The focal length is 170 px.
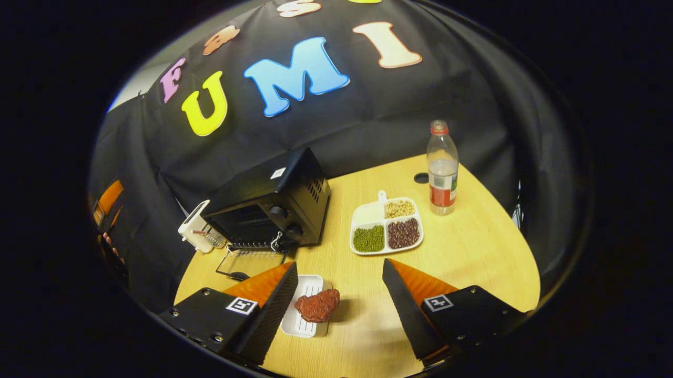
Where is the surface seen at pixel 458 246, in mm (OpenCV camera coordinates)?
(232, 118, 247)

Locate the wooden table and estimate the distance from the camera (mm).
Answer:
[473,251], 220 mm

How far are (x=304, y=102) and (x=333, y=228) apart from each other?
0.469m

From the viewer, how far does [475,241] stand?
0.234 metres

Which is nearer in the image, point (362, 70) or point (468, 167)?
point (362, 70)

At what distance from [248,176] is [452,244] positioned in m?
0.553

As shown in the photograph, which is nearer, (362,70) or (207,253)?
(362,70)

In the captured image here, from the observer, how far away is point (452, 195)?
0.288 meters

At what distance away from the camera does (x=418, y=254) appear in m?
0.276

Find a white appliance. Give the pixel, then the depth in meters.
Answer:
(197, 228), 0.515 meters

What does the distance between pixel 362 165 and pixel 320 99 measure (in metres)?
0.311

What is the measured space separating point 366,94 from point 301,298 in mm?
627

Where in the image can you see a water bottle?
(441, 167)

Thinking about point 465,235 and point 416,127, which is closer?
point 465,235

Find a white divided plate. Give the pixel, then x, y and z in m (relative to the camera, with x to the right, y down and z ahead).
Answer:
[368,212], at (0.076, 0.057, 0.406)

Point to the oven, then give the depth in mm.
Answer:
(273, 210), 311 mm

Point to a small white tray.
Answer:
[300,328]

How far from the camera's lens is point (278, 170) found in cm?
38.4

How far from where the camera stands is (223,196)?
0.417 m

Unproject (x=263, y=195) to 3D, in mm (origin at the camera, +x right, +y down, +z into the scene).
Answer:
(-144, 6, 305)

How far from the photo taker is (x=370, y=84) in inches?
17.20

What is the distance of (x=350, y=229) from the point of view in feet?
1.325

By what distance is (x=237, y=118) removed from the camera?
0.524 metres
